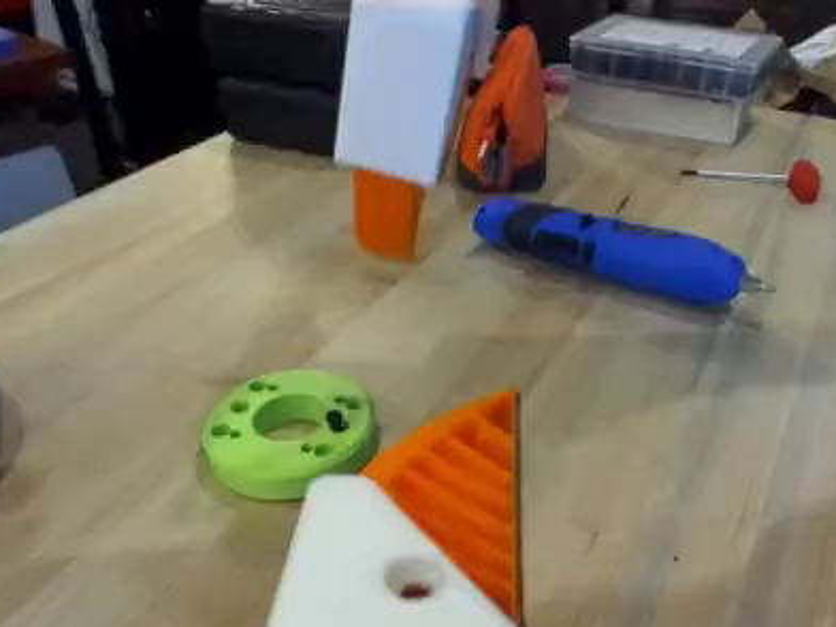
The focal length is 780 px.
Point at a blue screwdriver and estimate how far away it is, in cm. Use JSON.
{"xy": [664, 263], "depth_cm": 53.0}
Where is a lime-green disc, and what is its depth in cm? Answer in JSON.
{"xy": [291, 429], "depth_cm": 42.8}
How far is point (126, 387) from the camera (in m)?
0.46
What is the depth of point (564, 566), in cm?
36.2
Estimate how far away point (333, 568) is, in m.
0.13
